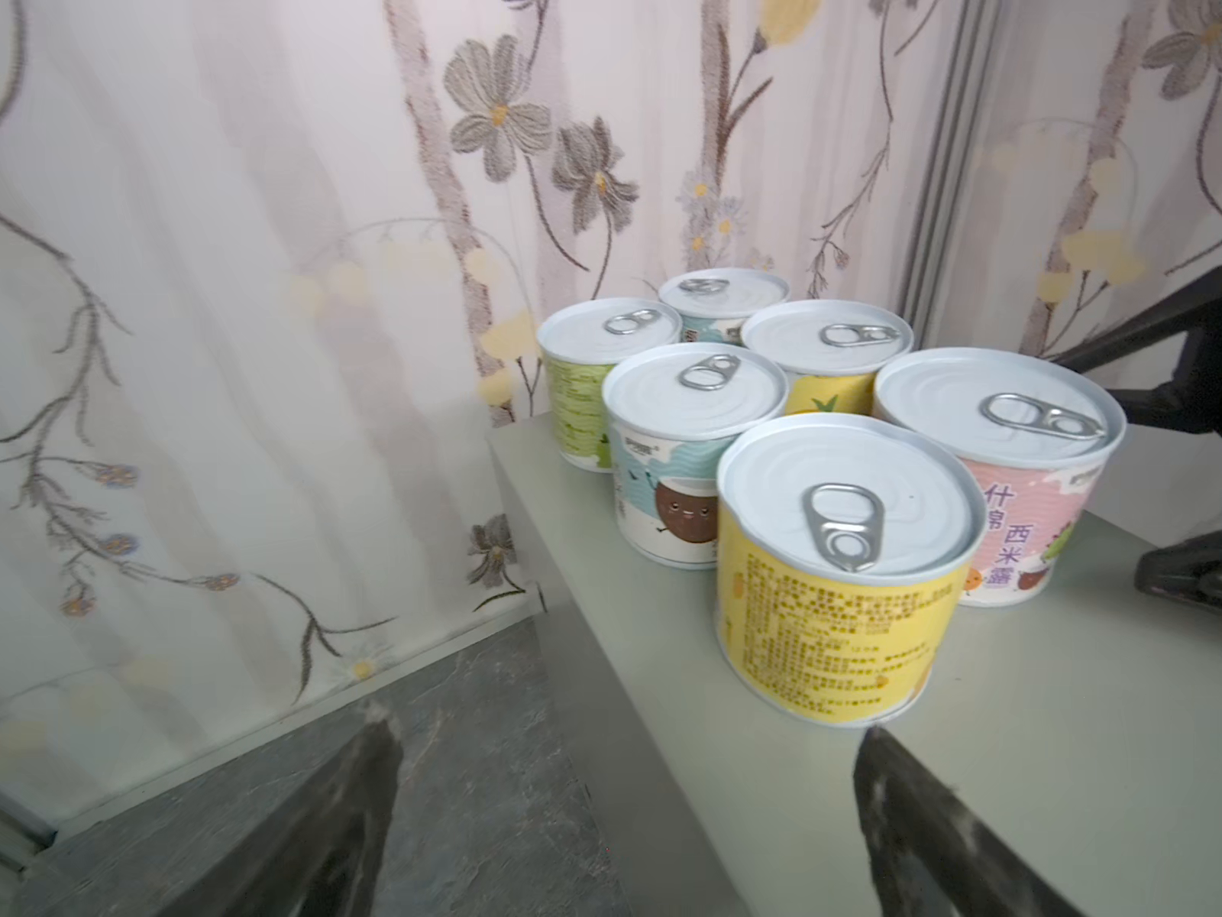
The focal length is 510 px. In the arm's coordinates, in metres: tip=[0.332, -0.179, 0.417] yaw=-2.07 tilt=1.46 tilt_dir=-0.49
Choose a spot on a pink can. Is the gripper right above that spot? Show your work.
Pink can: pixel (1028, 422)
Spot straight below the gripper: (638, 899)
Offset right in the image ~ 0.138 m
Offset up in the image ~ 0.097 m
Image right, in the arm's axes = (cos(yaw), sin(yaw)) = (cos(-2.07), sin(-2.07)) = (-0.479, -0.878)
Image up, in the arm's axes = (-sin(yaw), cos(yaw)) = (0.878, -0.479)
Move = offset right * image right + offset up * image up = 0.138 * (-0.479, -0.878) + 0.097 * (0.878, -0.479) = (0.019, -0.168) m
Goal = tip + move = (0.332, -0.179) + (0.019, -0.168) = (0.351, -0.347) m
Length of the move = sqrt(0.019**2 + (-0.168)**2) = 0.169 m
Lined up (within 0.02 m)? 0.169 >= 0.02, so no
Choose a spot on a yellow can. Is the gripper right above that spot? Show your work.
Yellow can: pixel (849, 504)
Spot straight below the gripper: (638, 899)
Offset right in the image ~ 0.068 m
Offset up in the image ~ 0.066 m
Image right, in the arm's axes = (cos(yaw), sin(yaw)) = (cos(-2.07), sin(-2.07)) = (-0.479, -0.878)
Image up, in the arm's axes = (-sin(yaw), cos(yaw)) = (0.878, -0.479)
Move = offset right * image right + offset up * image up = 0.068 * (-0.479, -0.878) + 0.066 * (0.878, -0.479) = (0.025, -0.091) m
Goal = tip + move = (0.332, -0.179) + (0.025, -0.091) = (0.357, -0.270) m
Length of the move = sqrt(0.025**2 + (-0.091)**2) = 0.094 m
Lined up (within 0.02 m)? 0.094 >= 0.02, so no
